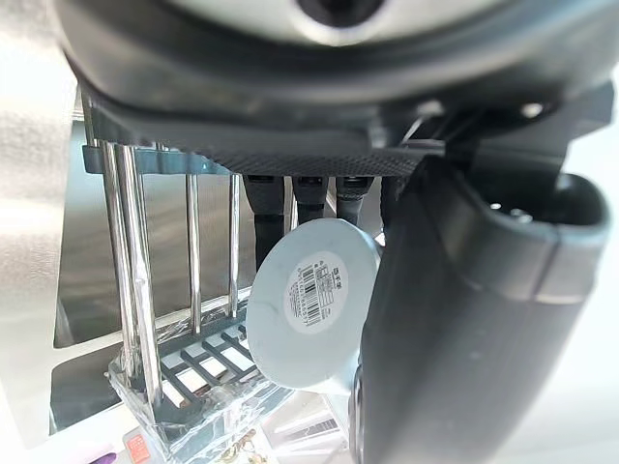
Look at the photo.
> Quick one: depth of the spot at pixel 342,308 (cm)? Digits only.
10.6
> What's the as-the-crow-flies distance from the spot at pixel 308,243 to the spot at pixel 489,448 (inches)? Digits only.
3.4
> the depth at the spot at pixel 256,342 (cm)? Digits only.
12.3
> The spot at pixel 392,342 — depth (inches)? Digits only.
2.4
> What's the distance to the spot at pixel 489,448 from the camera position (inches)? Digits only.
2.4
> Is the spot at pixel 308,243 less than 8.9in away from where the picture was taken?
Yes
